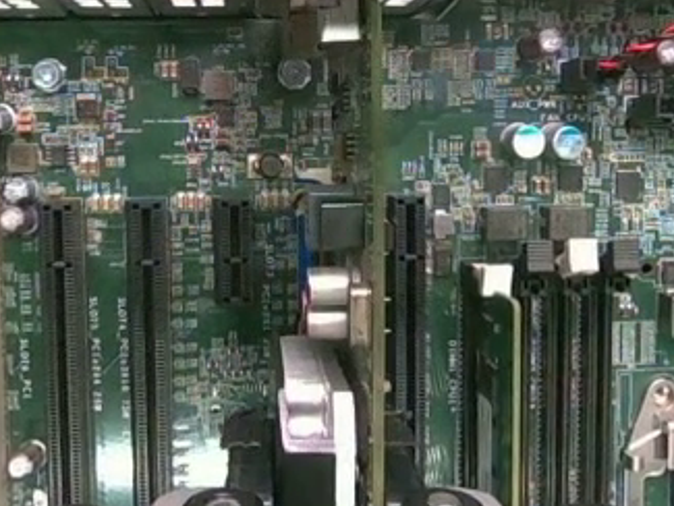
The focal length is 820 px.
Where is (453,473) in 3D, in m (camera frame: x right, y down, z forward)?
(0.028, 0.054, 0.210)

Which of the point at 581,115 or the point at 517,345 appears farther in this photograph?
the point at 581,115

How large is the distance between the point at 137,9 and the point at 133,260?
59 millimetres

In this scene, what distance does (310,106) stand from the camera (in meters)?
0.196

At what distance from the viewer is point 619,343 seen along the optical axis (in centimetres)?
21.3

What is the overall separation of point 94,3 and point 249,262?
0.227ft

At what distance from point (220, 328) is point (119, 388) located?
0.029 meters

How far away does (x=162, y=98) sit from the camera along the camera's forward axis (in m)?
0.191

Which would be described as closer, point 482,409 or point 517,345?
point 517,345

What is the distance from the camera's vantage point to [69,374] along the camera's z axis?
0.195 m

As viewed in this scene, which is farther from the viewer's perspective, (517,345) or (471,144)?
(471,144)

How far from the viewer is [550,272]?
0.625ft

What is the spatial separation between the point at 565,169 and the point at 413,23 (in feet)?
0.170

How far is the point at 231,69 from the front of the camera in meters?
0.192

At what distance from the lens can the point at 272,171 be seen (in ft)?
0.639

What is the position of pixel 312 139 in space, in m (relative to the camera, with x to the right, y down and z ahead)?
(-0.006, -0.028, 0.197)

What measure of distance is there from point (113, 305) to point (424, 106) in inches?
3.52

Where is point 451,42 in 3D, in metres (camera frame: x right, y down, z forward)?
(0.028, -0.051, 0.198)

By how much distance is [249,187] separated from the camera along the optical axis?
0.196 m

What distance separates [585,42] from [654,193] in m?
0.042

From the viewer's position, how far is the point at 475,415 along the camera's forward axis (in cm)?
20.3
